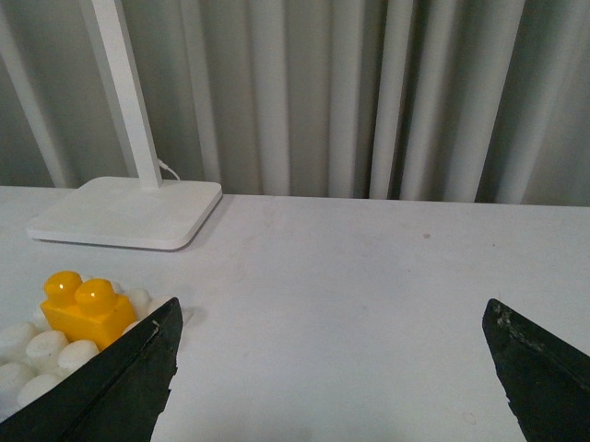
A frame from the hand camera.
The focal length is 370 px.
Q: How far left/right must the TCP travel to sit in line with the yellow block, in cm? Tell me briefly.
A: Looks like 15.7 centimeters left.
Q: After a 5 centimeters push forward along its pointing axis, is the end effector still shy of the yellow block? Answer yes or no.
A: Yes
